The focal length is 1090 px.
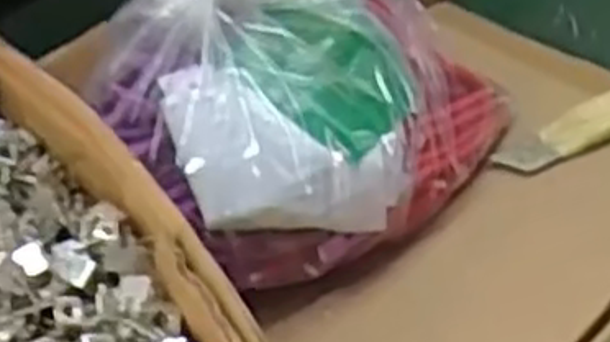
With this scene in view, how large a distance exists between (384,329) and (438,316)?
2.2cm

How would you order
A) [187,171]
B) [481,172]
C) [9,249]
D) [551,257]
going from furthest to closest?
1. [481,172]
2. [551,257]
3. [187,171]
4. [9,249]

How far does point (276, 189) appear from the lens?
0.390 m

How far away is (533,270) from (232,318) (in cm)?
15.2

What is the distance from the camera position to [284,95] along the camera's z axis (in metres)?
0.400

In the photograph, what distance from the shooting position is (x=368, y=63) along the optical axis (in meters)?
0.421

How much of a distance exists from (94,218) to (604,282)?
0.624 feet

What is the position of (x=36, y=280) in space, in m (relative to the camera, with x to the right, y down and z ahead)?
(-0.083, 0.034, 0.337)

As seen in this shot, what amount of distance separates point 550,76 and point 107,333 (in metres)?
0.273

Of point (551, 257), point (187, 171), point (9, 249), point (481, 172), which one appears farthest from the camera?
point (481, 172)

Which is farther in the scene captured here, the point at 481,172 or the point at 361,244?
the point at 481,172

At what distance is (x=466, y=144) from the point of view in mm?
453

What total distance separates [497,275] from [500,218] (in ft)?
0.112

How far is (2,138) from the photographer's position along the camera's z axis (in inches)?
14.75

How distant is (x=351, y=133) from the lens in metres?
0.401

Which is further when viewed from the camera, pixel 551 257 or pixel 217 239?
pixel 551 257

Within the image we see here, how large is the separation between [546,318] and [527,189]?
77mm

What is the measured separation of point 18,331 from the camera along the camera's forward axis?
33.4 cm

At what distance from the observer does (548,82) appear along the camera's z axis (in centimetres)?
51.9

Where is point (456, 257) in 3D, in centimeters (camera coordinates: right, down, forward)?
(6.1, 3.5, 44.0)

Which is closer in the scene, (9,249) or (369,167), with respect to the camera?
(9,249)

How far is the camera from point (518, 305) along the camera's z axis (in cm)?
41.3

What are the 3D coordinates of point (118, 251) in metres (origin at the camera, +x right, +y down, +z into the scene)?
(-0.060, 0.026, 0.352)
